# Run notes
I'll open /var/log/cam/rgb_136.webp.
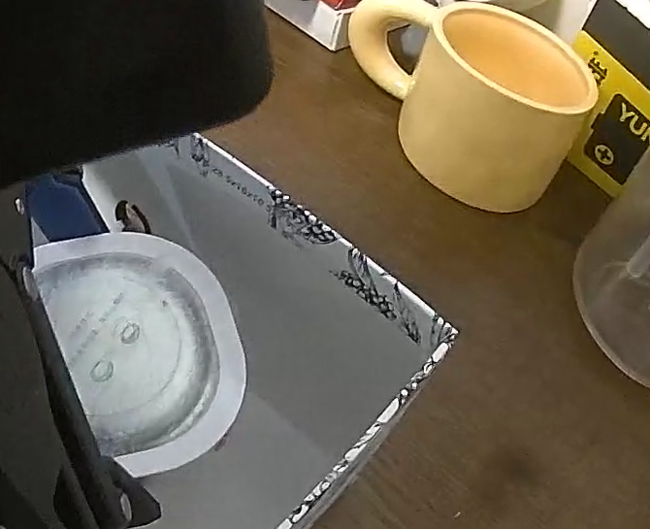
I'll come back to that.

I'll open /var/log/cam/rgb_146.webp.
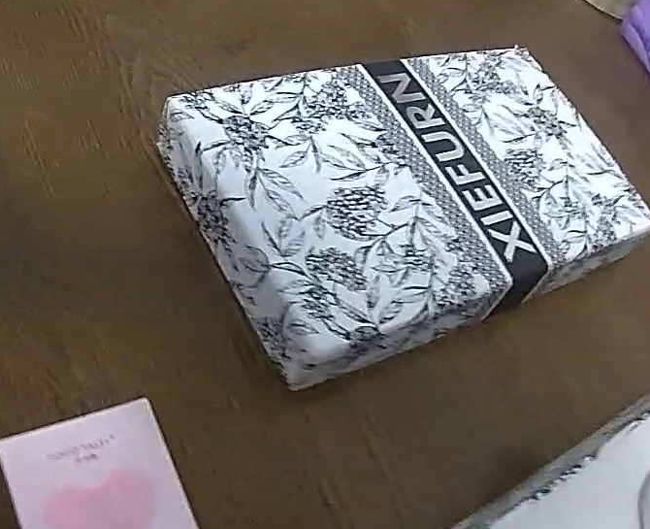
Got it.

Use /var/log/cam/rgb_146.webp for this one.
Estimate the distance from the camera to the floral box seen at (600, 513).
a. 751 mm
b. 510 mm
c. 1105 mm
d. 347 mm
d. 347 mm
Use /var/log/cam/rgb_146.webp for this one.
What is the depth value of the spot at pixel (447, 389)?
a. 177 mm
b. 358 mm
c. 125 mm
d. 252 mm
b. 358 mm
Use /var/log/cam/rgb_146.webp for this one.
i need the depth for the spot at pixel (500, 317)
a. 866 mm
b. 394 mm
b. 394 mm
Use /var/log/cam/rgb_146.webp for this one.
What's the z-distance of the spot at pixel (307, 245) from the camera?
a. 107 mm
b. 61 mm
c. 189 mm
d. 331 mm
d. 331 mm
